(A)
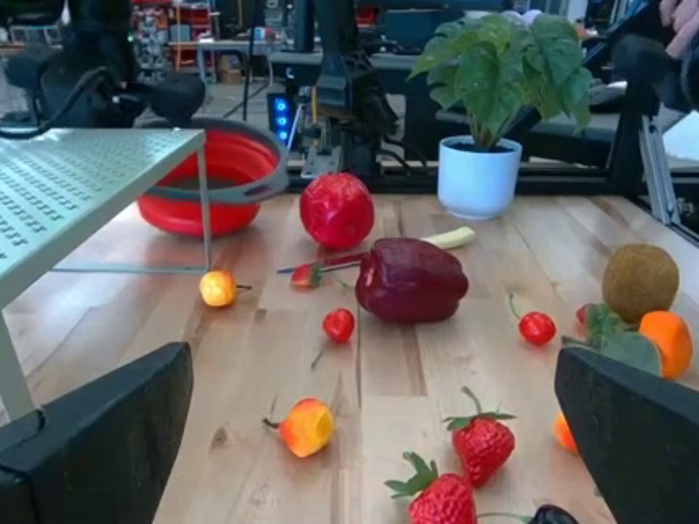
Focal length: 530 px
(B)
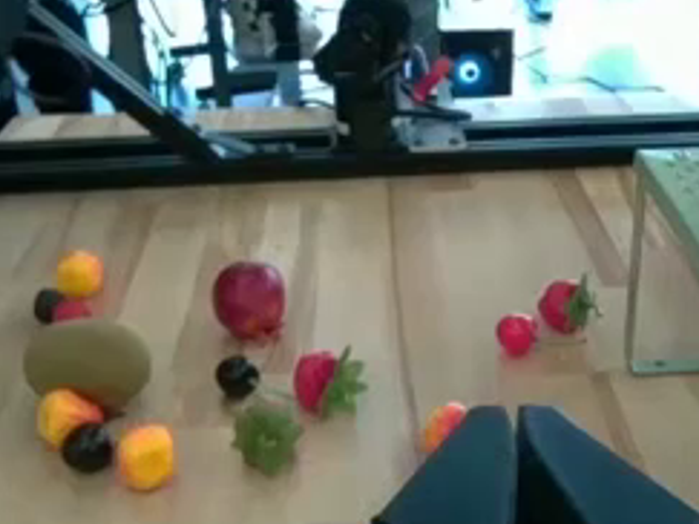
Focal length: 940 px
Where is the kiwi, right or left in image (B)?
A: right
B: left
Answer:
B
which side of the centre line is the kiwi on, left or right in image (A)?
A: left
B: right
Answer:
B
